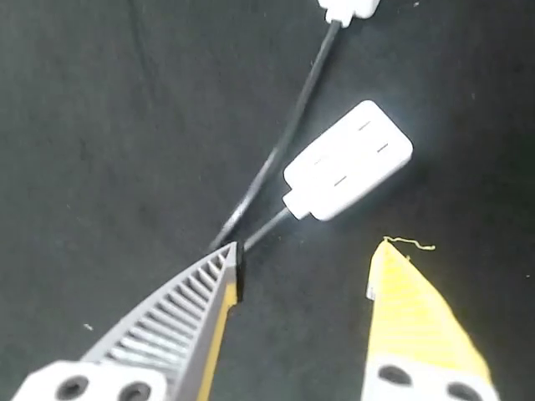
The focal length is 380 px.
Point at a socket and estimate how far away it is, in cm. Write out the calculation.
Position in the image: (348, 161)
Edge pixels: (289, 210), (394, 124)
Apparent size = sqrt((394 - 289)^2 + (210 - 124)^2) = 136 px
Actual size: about 5.8 cm
Depth = focal length * actual size / apparent size = 380 * 5.8 / 136 = 16.2 cm
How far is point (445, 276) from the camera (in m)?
0.16
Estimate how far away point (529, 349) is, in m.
0.15
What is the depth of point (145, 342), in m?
0.09
